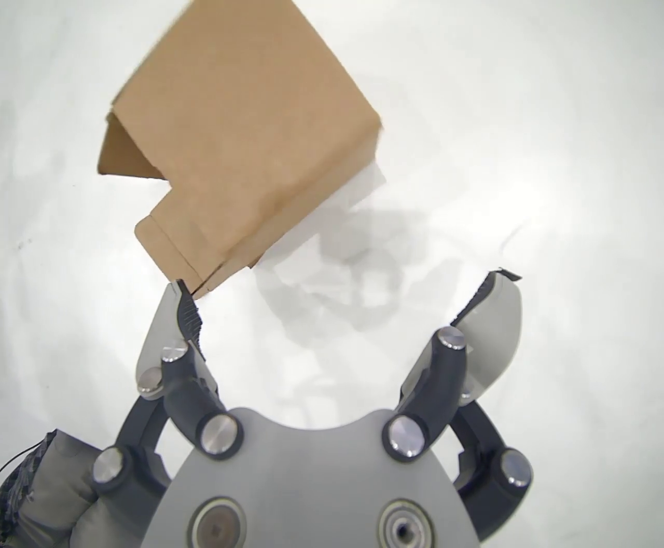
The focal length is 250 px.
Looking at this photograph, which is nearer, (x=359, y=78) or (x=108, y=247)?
(x=359, y=78)

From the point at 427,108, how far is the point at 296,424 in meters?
0.27

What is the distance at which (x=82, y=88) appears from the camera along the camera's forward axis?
0.640 feet

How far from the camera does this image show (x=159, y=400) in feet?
0.25

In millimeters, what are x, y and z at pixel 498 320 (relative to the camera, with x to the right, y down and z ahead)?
(59, 19, 78)

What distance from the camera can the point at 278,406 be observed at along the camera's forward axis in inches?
8.50

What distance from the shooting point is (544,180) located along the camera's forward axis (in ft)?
0.47

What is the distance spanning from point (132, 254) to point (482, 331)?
0.848ft

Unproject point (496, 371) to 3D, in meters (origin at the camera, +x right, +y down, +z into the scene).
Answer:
(0.057, 0.035, 0.075)

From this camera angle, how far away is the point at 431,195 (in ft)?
0.52

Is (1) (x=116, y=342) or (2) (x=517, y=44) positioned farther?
(1) (x=116, y=342)

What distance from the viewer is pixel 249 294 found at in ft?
0.65

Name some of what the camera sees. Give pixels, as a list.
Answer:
- carton (243, 140)

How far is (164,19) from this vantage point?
0.565 ft

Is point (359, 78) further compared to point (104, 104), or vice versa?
point (104, 104)

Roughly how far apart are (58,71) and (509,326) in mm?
372

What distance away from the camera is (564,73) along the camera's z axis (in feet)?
0.43

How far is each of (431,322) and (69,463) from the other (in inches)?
29.92
